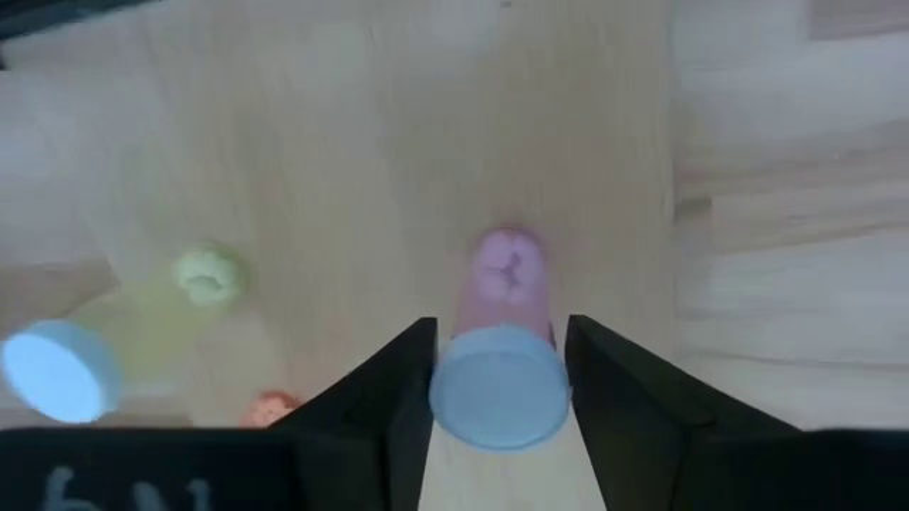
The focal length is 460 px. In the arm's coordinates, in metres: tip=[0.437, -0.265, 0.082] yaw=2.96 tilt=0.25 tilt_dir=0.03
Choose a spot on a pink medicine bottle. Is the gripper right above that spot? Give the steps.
Pink medicine bottle: pixel (496, 338)
Going straight down, the gripper lands at: (506, 334)
Error right in the image: about 0.001 m
Error up in the image: about 0.012 m
Image right, in the arm's axes = (cos(yaw), sin(yaw)) = (cos(2.96), sin(2.96)) = (-0.984, 0.181)
Image up, in the arm's axes = (-sin(yaw), cos(yaw)) = (-0.181, -0.984)
Move = error right * image right + error up * image up = 0.001 * (-0.984, 0.181) + 0.012 * (-0.181, -0.984) = (-0.003, -0.012) m
New position = tip + move = (0.437, -0.265) + (-0.003, -0.012) = (0.434, -0.277) m
Distance to move = sqrt((-0.003)^2 + (-0.012)^2) = 0.012 m
Lined up (within 0.02 m)? 0.012 < 0.02, so yes
